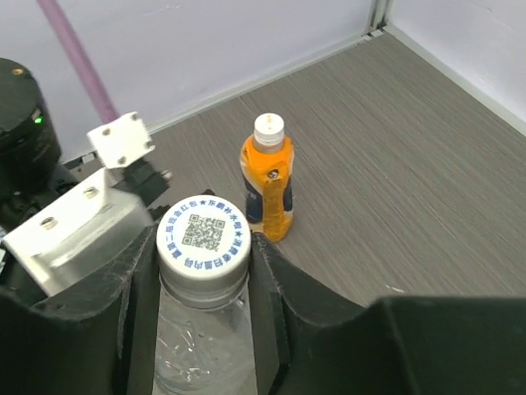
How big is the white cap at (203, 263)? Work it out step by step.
Actual size ≈ 3.6 cm
Opposite edges: (203, 195), (203, 308)
Apparent size = 308 − 195 = 113 px
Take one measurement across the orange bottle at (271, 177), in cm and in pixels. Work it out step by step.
Actual size ≈ 5.2 cm
Opposite edges: (244, 177), (290, 177)
Apparent size = 290 − 244 = 46 px
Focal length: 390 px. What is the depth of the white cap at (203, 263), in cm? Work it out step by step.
Distance from the camera = focal length × actual size / apparent size = 390 × 3.6 / 113 = 12.4 cm
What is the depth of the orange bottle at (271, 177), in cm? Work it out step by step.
Distance from the camera = focal length × actual size / apparent size = 390 × 5.2 / 46 = 44.1 cm
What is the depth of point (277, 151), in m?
0.408
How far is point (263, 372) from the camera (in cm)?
10.3
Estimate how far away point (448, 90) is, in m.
0.669
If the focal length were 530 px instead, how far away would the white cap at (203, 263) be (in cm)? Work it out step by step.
Distance from the camera = focal length × actual size / apparent size = 530 × 3.6 / 113 = 16.9 cm
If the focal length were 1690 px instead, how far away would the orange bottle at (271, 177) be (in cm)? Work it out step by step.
Distance from the camera = focal length × actual size / apparent size = 1690 × 5.2 / 46 = 191.0 cm
